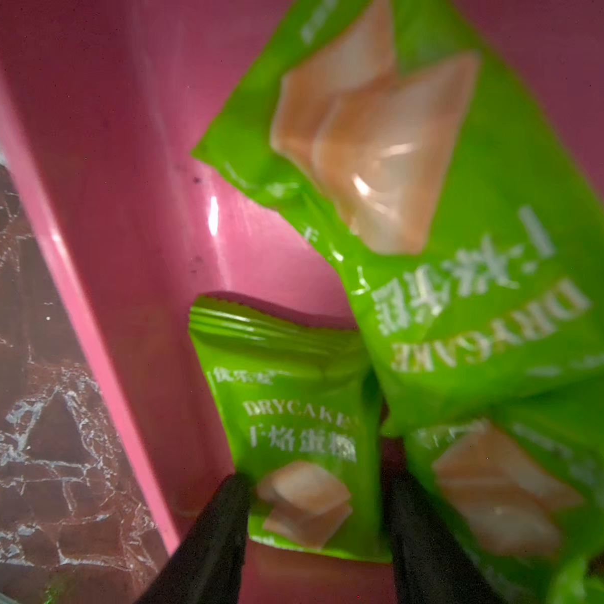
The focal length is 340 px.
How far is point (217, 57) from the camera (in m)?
0.067
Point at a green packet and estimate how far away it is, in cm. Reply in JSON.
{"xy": [290, 376], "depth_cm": 7.7}
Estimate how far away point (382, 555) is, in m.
0.089
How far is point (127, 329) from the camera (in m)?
0.072
